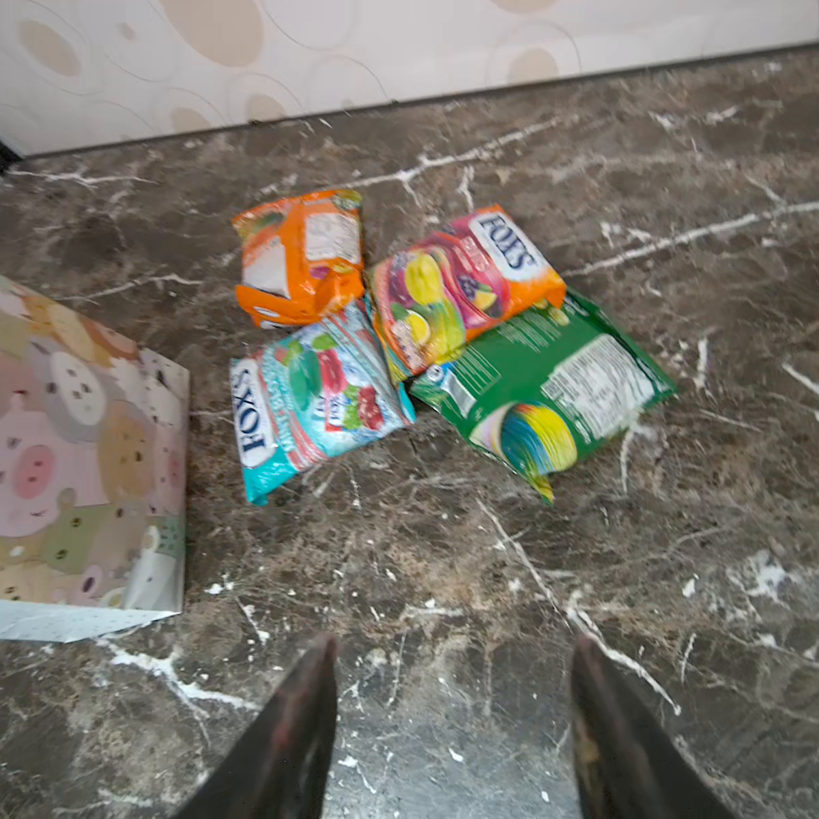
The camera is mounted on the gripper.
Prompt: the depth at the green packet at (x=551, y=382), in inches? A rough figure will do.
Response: Roughly 13 in

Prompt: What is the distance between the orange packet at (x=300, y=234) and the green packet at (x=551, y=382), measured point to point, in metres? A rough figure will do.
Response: Roughly 0.27 m

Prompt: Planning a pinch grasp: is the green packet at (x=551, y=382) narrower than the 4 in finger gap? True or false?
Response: False

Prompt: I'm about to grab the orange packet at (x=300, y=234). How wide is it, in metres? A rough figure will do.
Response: Roughly 0.11 m

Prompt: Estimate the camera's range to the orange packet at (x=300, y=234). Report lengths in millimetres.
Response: Roughly 421 mm

